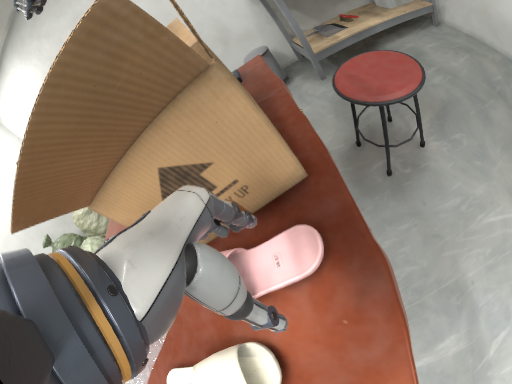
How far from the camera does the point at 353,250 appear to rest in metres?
0.24

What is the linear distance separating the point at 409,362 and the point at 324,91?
5.107ft

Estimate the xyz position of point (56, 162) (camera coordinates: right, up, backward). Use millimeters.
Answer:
(-173, 26, -122)

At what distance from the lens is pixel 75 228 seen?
202.2cm

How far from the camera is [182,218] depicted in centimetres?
10.0

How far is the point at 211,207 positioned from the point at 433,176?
99.5cm

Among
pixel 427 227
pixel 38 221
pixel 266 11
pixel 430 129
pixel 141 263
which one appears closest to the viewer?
pixel 141 263

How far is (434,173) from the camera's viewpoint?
2.285 ft

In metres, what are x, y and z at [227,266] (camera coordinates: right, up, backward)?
(-0.014, -0.038, -0.101)

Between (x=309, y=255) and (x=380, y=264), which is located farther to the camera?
(x=309, y=255)

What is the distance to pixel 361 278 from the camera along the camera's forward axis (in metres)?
0.22

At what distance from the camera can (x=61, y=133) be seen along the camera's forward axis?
0.345ft

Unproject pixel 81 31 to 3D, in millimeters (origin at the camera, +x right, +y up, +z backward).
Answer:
(-89, 82, -57)

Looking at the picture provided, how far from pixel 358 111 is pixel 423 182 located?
0.59 metres

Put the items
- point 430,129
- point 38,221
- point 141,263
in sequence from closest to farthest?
point 141,263, point 38,221, point 430,129

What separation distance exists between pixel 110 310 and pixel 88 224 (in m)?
2.28

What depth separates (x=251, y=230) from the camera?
1.150ft

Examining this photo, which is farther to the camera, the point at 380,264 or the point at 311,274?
the point at 311,274

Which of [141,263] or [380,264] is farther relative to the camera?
[380,264]

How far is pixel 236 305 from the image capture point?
0.339 feet

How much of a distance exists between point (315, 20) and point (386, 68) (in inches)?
58.20

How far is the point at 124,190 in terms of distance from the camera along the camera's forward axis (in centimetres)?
25.0

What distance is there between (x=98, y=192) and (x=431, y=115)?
1.35 meters
